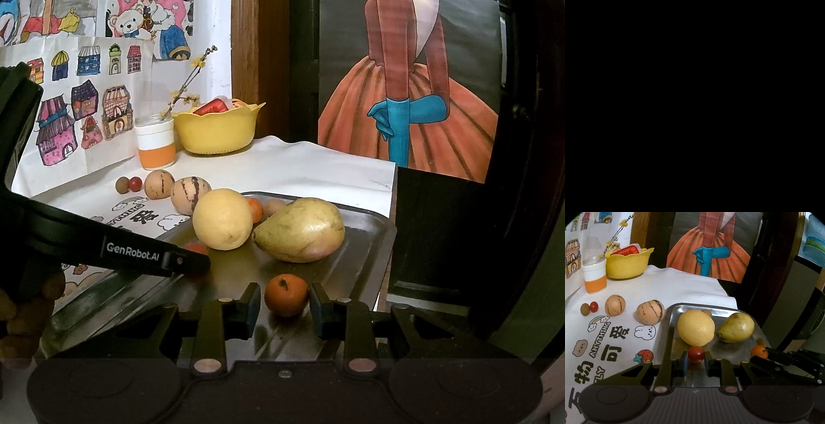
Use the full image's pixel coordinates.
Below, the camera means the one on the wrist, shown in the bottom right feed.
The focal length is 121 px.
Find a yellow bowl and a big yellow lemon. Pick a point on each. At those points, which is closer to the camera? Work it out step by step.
Yellow bowl: pixel (627, 264), depth ≈ 30.3 cm
Big yellow lemon: pixel (695, 327), depth ≈ 16.8 cm
Compare the depths: 16.8 < 30.3
Closer to the camera: big yellow lemon
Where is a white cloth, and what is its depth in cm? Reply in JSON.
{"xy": [678, 288], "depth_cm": 36.7}
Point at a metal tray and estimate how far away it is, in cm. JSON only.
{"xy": [669, 324], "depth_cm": 21.5}
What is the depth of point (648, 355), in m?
0.167
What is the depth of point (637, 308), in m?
0.196
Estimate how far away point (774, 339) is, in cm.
68.9
